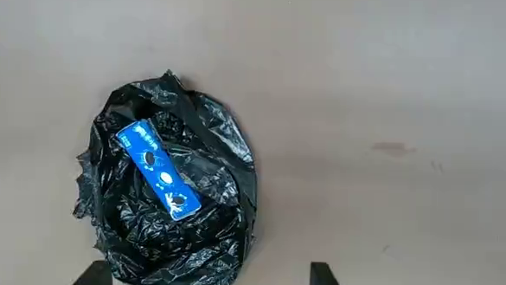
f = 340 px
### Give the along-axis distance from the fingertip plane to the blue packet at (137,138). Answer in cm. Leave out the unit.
37.6

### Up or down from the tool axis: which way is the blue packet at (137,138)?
up

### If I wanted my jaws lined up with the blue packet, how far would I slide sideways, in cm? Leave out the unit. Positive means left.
+14.4

